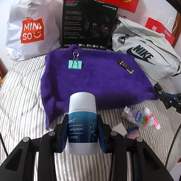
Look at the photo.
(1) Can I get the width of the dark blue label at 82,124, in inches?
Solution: About 1.3 inches across.
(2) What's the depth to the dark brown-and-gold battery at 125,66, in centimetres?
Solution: It's 30.3 centimetres away.
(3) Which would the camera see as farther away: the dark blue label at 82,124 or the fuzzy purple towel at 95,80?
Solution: The fuzzy purple towel sits farther back.
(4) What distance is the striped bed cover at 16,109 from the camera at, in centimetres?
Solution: Its depth is about 18.5 centimetres.
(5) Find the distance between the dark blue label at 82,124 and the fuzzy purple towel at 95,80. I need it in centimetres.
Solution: Approximately 18.7 centimetres.
